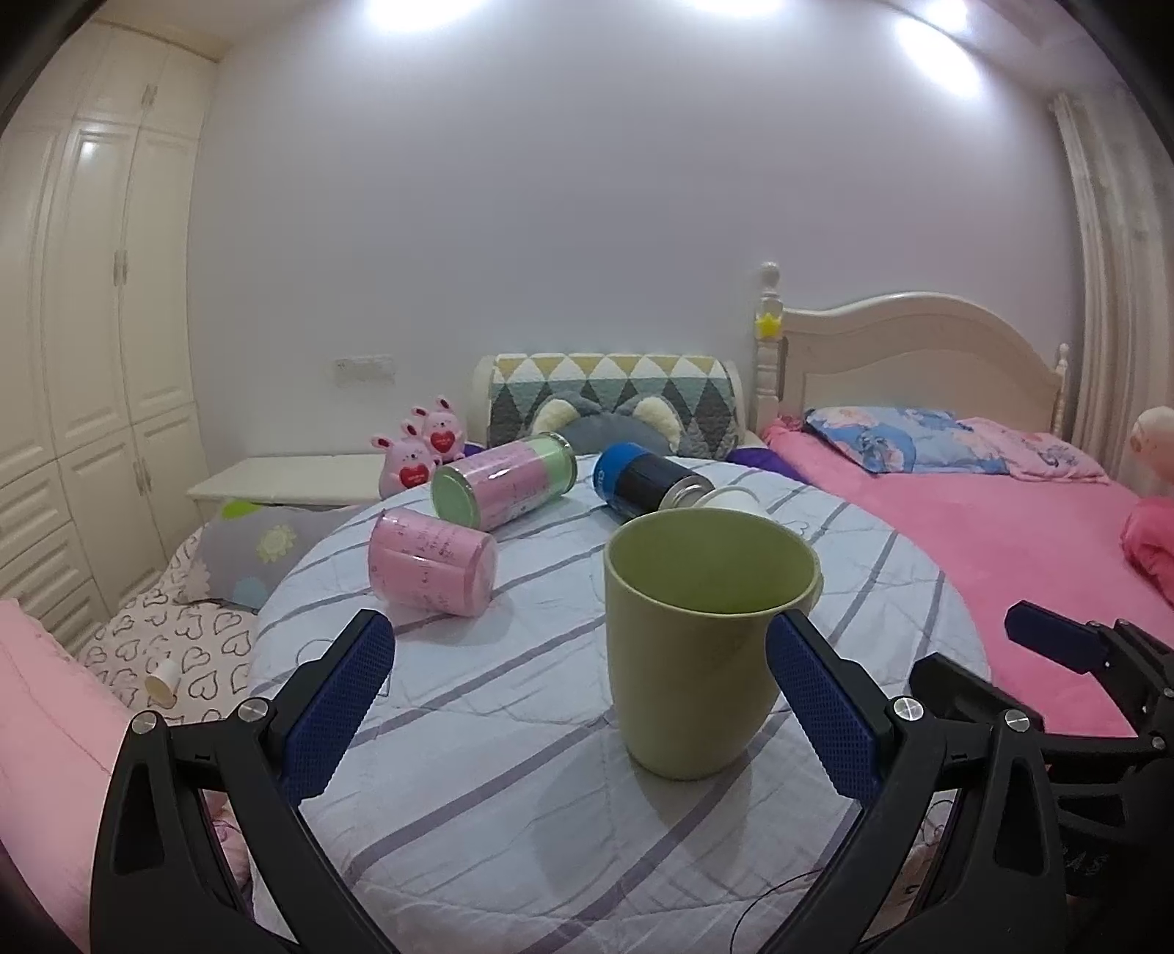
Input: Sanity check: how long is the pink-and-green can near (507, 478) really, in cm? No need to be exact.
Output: 14 centimetres
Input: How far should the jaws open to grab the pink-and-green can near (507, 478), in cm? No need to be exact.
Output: 6 centimetres
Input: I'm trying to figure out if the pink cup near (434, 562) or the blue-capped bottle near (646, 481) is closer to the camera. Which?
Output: the pink cup
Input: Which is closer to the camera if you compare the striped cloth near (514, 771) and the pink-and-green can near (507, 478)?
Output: the striped cloth
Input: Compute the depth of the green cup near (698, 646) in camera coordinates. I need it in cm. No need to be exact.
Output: 12 centimetres
